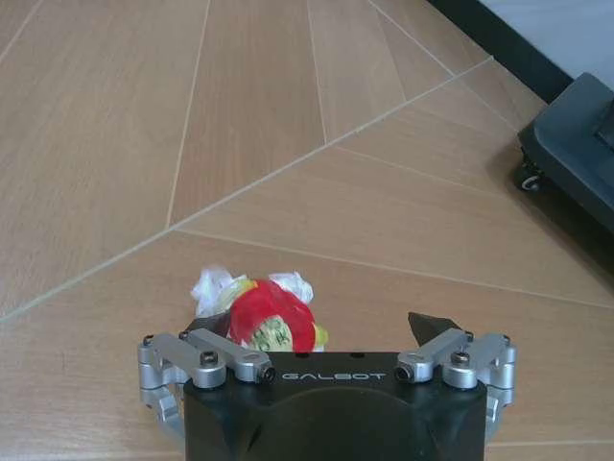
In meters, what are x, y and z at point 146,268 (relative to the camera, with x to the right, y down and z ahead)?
(-0.103, 0.023, 0.245)

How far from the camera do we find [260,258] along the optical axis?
0.29m

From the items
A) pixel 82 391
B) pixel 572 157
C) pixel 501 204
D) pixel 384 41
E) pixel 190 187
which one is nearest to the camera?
pixel 82 391

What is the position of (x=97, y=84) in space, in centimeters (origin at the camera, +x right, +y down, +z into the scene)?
(-17.3, -12.5, 31.3)

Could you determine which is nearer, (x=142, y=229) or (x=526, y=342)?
(x=142, y=229)

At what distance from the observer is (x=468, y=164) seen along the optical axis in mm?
503

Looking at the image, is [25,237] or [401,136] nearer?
[25,237]

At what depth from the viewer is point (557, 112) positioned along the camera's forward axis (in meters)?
0.49

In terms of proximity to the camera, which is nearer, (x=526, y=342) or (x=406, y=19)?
(x=526, y=342)

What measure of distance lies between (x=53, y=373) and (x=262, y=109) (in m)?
0.29

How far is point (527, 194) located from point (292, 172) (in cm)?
36.7

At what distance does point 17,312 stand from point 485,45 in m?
0.93

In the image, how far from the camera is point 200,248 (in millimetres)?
270

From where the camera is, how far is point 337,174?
379mm

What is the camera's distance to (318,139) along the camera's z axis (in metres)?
0.40

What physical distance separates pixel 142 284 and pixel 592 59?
2.922 feet

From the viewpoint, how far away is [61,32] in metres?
0.33

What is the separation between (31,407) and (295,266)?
0.18m

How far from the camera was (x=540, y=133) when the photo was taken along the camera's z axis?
440mm

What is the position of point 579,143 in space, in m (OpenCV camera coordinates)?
(0.346, -0.113, 0.464)

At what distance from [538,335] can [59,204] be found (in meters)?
0.43

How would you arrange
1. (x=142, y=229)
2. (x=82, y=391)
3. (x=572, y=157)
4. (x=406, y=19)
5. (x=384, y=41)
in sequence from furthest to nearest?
(x=406, y=19) → (x=384, y=41) → (x=572, y=157) → (x=142, y=229) → (x=82, y=391)

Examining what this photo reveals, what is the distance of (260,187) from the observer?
0.33m
